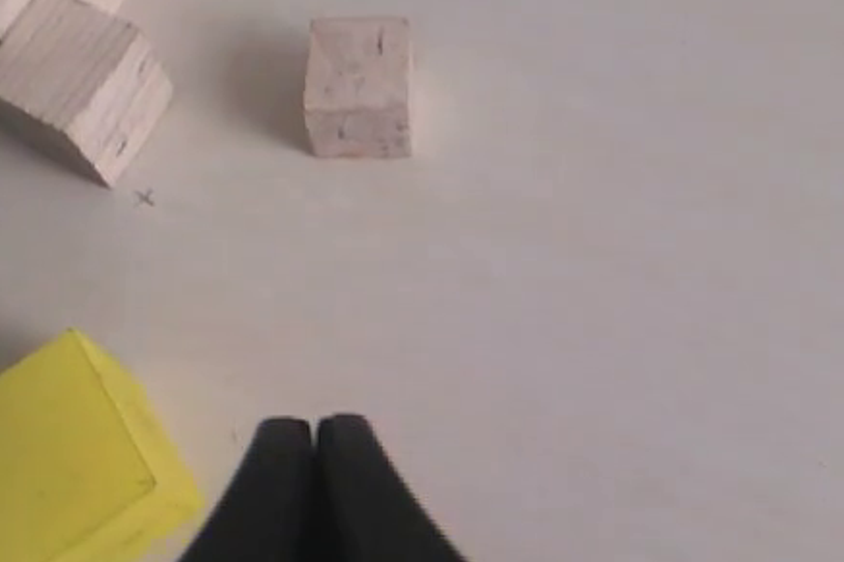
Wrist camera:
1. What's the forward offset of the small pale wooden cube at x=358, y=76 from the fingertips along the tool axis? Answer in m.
Approximately 0.249 m
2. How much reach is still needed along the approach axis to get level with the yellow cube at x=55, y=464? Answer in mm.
Approximately 151 mm
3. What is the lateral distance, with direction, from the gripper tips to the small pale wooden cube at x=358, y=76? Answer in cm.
Right: 2.2 cm
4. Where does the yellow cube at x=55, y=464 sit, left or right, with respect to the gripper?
Left
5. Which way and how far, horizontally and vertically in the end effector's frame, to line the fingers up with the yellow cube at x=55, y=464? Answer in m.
Left: 0.076 m / down: 0.100 m
